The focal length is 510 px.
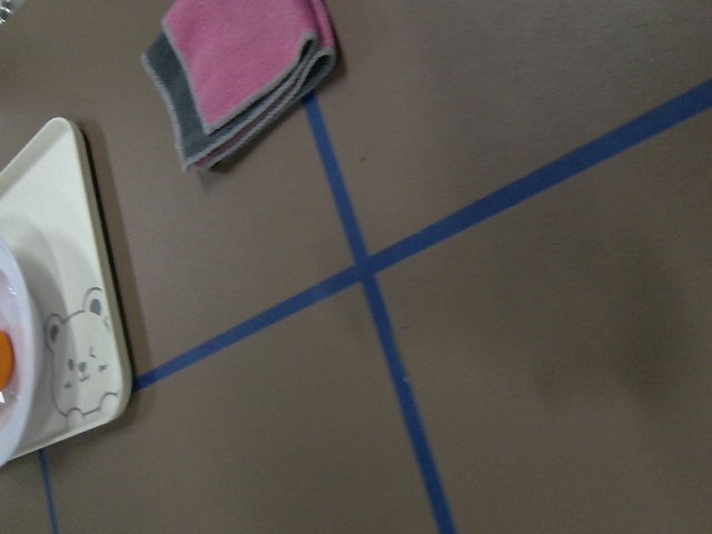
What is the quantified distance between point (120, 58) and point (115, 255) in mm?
155

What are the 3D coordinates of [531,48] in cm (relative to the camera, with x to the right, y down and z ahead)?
(7.9, -9.9, 23.3)

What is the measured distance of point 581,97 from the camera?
8.74 inches

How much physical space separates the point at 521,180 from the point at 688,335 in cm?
9.3

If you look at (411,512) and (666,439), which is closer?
(666,439)

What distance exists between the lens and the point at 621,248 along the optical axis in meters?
0.213

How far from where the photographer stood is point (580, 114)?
22.2cm

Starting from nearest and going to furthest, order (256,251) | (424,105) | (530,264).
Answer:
1. (530,264)
2. (424,105)
3. (256,251)

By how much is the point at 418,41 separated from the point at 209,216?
0.176 meters

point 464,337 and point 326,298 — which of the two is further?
point 326,298

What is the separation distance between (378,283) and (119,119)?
26.6 centimetres

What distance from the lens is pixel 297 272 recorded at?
0.306m

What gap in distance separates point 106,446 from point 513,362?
334 mm

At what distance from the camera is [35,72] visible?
18.67 inches

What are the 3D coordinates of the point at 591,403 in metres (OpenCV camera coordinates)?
(0.101, 0.059, 0.220)

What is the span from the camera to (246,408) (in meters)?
0.327

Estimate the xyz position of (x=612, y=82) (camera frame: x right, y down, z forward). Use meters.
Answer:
(0.108, -0.077, 0.215)

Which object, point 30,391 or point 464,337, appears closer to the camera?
point 464,337

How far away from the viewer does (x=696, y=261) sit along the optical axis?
0.199 metres

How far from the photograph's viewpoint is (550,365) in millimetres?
229

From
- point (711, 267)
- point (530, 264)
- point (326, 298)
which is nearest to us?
point (711, 267)

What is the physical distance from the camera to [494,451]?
24.2 cm

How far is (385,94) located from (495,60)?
0.060 meters
